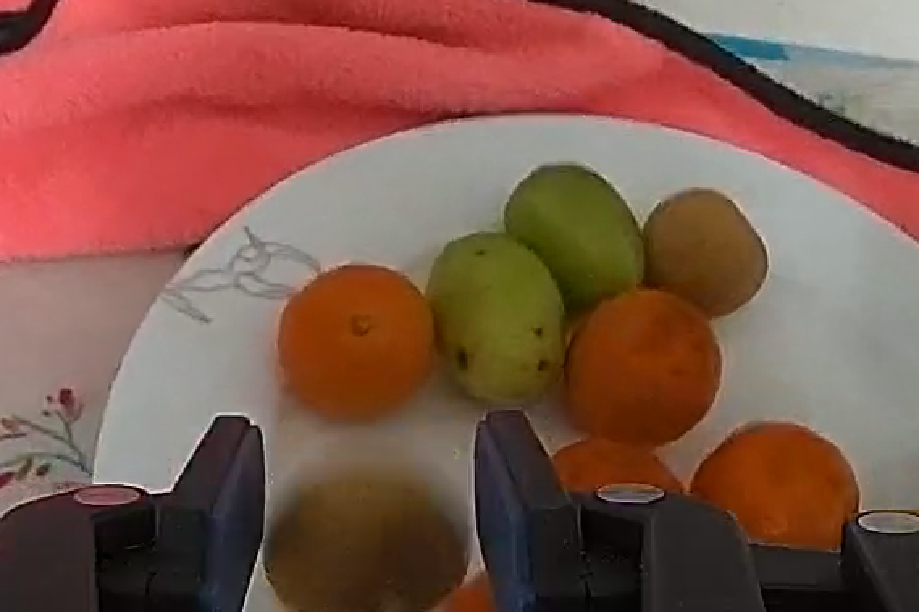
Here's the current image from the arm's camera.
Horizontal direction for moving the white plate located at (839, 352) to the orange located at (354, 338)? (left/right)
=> left
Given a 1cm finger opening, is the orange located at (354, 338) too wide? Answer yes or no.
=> yes
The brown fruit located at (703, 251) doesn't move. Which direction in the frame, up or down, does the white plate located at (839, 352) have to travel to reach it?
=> up
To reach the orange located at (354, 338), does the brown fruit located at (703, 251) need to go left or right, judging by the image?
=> left
